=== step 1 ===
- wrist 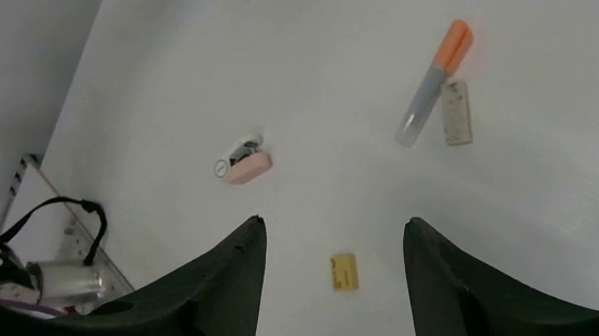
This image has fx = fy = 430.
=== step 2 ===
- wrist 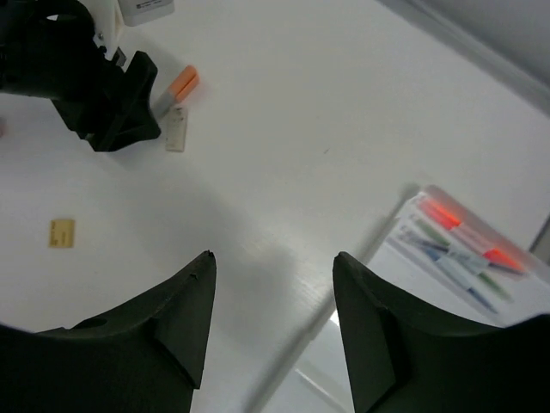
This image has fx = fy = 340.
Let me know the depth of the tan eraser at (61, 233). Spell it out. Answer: three hundred eighty-six millimetres
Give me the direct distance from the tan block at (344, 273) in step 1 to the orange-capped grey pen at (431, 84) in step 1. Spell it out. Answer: one hundred ninety millimetres
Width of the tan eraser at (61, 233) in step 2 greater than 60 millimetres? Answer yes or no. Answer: no
